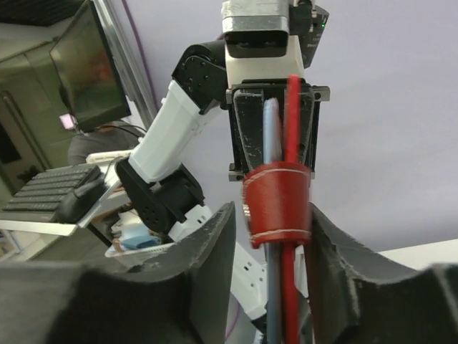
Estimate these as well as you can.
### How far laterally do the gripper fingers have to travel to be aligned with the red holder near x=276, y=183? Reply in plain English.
0.3 centimetres to the right, approximately.

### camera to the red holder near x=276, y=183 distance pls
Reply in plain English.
It's about 11.2 centimetres away.

